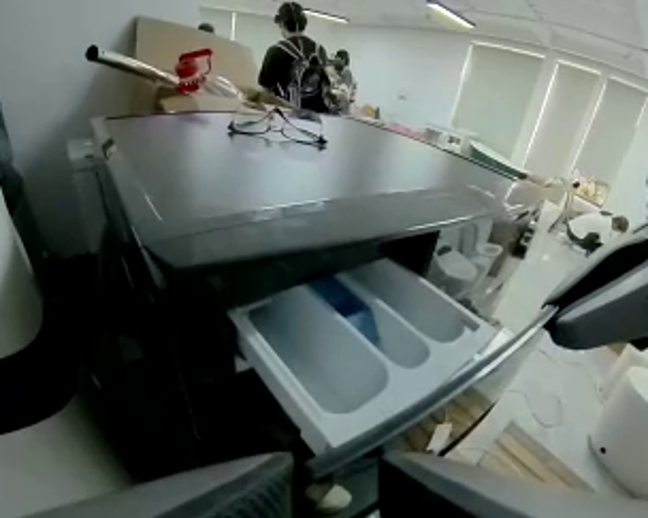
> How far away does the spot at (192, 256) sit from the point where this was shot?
163mm
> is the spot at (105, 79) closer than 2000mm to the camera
Yes
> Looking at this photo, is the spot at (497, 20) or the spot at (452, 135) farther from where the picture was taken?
The spot at (452, 135)
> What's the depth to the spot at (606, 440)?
1151mm
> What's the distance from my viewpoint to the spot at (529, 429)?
1347mm
